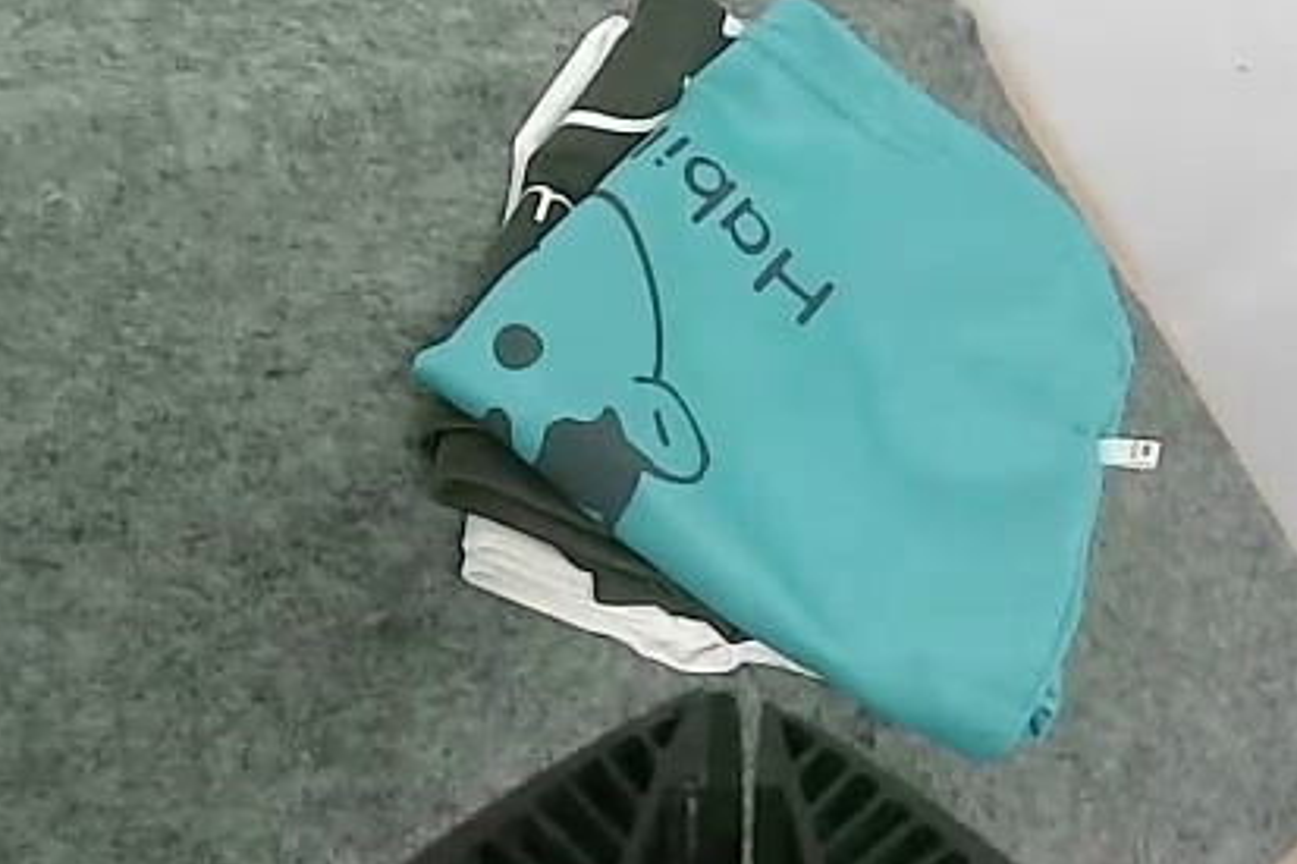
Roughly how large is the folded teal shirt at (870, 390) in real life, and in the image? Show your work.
True size ≈ 13.9 cm
Edges: (606, 183), (1085, 559)
Size in the image = sqrt((1085 - 606)^2 + (559 - 183)^2) = 609 px
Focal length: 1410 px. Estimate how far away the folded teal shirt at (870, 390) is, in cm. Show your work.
Depth = focal length * true size / size in the image = 1410 * 13.9 / 609 = 32.2 cm
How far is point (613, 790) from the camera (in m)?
0.119
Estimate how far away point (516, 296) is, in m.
0.295
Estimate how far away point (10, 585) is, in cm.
25.9
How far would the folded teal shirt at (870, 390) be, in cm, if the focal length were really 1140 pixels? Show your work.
Depth = focal length * true size / size in the image = 1140 * 13.9 / 609 = 26.0 cm
